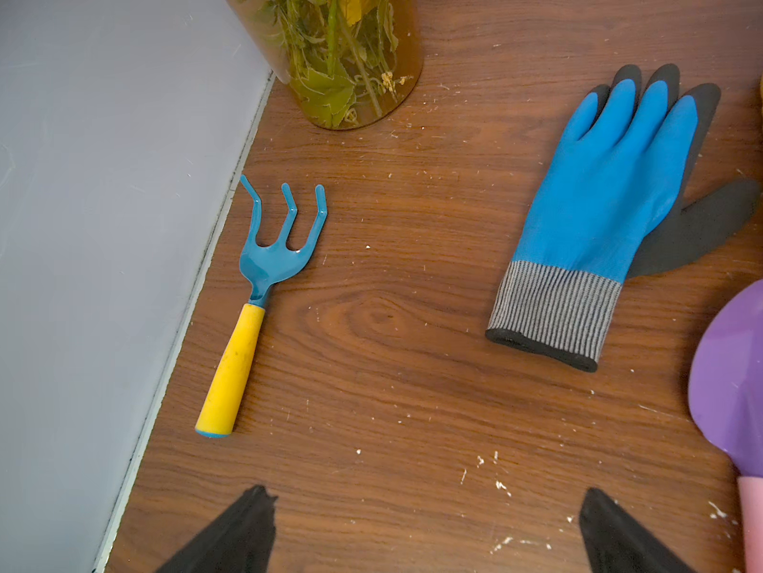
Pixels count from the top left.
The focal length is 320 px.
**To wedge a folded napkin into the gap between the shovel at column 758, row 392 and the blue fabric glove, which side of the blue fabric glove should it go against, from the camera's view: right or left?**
right

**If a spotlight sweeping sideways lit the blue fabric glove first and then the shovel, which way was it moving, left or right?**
right

